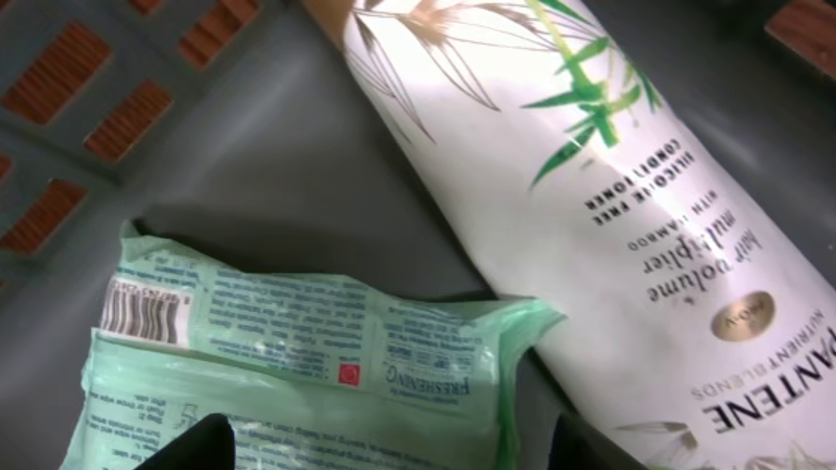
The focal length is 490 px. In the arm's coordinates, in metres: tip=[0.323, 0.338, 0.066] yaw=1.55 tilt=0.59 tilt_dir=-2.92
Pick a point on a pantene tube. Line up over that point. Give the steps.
Pantene tube: at (700, 357)
Spot straight below the gripper: (391, 422)
Offset right in the picture ~ 0.064 m
Offset up in the picture ~ 0.017 m
Picture right, in the arm's axes = (cos(yaw), sin(yaw)) = (cos(1.55), sin(1.55)) = (0.021, 1.000)
Picture up, in the arm's axes = (-sin(yaw), cos(yaw)) = (-1.000, 0.021)
Move = offset right * picture right + offset up * picture up = 0.064 * (0.021, 1.000) + 0.017 * (-1.000, 0.021) = (-0.016, 0.064) m
New position = tip + move = (0.323, 0.338) + (-0.016, 0.064) = (0.307, 0.402) m
Distance to move = sqrt((-0.016)**2 + 0.064**2) = 0.066 m
Lined up before moving (within 0.02 m)? 0.066 >= 0.02, so no
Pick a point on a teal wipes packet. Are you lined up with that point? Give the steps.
Teal wipes packet: at (356, 378)
Spot straight below the gripper: (391, 422)
Offset right in the picture ~ -0.008 m
Offset up in the picture ~ 0.010 m
Picture right, in the arm's axes = (cos(yaw), sin(yaw)) = (cos(1.55), sin(1.55)) = (0.021, 1.000)
Picture up, in the arm's axes = (-sin(yaw), cos(yaw)) = (-1.000, 0.021)
Move = offset right * picture right + offset up * picture up = -0.008 * (0.021, 1.000) + 0.010 * (-1.000, 0.021) = (-0.010, -0.008) m
New position = tip + move = (0.323, 0.338) + (-0.010, -0.008) = (0.313, 0.330) m
Distance to move = sqrt((-0.010)**2 + (-0.008)**2) = 0.013 m
Lined up (within 0.02 m)? 0.013 < 0.02, so yes
